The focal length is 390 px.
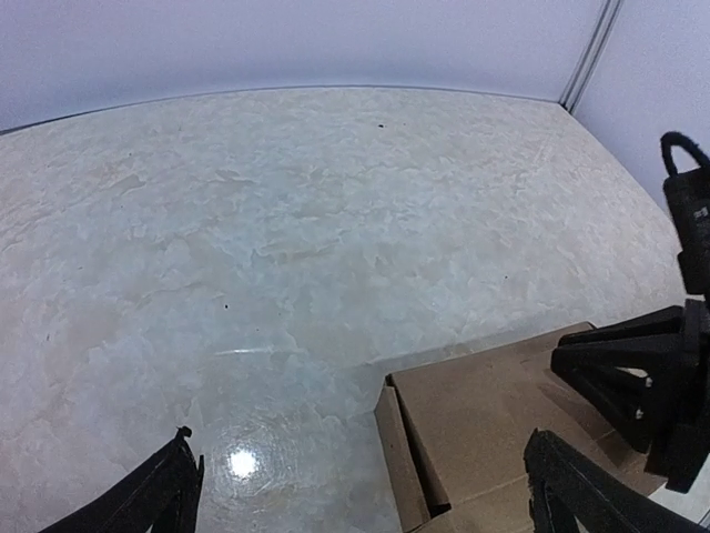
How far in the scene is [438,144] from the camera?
49.4cm

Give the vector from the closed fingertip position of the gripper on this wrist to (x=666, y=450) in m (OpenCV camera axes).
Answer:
(0.145, 0.035, 0.035)

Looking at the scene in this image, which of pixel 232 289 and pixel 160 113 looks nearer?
pixel 232 289

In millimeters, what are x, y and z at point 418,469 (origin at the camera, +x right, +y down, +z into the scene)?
(34, 109, 191)

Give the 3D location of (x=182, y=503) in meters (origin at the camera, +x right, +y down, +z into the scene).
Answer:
(-0.046, 0.062, 0.083)

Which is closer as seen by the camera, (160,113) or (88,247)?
(88,247)

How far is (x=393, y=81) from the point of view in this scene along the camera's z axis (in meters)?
0.622

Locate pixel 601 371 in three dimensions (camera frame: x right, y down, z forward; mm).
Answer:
(134, 57, 179)

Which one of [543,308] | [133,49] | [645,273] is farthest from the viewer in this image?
[133,49]

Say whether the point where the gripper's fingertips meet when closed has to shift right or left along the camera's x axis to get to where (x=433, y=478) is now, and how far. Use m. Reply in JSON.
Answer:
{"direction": "right", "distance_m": 0.039}

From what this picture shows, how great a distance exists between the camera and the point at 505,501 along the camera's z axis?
16.5cm

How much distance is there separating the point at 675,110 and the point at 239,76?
75.8 cm

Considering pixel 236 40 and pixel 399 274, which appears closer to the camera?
pixel 399 274

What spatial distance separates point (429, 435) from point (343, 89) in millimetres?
518

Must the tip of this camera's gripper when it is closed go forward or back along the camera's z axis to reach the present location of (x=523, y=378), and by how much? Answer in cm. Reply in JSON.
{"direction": "forward", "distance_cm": 13.0}

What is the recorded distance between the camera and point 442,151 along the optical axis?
0.485 metres

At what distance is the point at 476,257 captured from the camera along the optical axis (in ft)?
1.227

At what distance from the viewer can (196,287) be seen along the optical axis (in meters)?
0.306

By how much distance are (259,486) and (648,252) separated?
53.6cm

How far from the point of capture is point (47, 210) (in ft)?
1.082

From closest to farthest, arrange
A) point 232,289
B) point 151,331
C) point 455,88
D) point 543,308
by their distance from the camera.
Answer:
point 151,331, point 232,289, point 543,308, point 455,88

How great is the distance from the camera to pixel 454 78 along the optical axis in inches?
25.42

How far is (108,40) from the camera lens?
0.412 metres

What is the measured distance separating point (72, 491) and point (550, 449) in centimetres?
28.2

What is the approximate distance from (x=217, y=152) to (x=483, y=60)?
0.507 meters

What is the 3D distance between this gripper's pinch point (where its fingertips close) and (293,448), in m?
0.166

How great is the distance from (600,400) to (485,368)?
76 mm
